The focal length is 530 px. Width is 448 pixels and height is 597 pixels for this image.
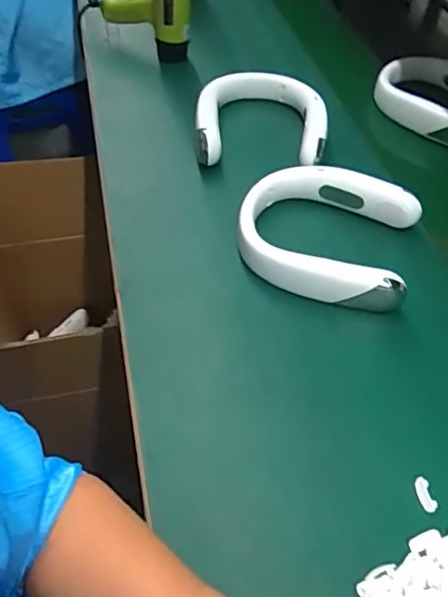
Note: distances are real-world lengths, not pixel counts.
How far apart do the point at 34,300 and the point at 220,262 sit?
0.725 meters

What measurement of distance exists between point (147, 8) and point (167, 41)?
0.056 m

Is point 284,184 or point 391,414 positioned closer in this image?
point 391,414

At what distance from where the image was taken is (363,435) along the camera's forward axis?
0.507 m

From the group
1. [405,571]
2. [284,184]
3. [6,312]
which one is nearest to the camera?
[405,571]

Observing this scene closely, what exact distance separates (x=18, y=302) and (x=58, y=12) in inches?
23.58

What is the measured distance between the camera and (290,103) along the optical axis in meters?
0.780

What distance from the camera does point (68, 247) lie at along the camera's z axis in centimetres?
110.6

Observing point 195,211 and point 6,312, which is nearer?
point 195,211

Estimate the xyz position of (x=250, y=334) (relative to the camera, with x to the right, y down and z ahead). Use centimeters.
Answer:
(2.9, 3.7, 56.9)

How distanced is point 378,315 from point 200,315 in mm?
192

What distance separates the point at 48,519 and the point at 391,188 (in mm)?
488

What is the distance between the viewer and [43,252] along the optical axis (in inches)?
43.45

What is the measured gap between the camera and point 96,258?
1140mm

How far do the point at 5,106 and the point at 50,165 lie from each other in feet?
0.901

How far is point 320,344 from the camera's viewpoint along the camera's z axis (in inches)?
22.02

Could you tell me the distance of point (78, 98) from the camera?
45.29 inches

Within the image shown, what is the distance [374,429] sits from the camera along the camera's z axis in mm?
508

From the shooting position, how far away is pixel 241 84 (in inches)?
29.65

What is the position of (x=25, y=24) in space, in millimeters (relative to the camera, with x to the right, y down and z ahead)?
(-369, -511, 981)

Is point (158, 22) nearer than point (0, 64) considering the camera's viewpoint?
Yes

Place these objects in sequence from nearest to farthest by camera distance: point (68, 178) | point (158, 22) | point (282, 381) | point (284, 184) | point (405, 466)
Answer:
point (405, 466), point (282, 381), point (284, 184), point (158, 22), point (68, 178)

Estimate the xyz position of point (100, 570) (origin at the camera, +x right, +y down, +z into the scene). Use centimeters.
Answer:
(-7.4, 16.5, 34.6)
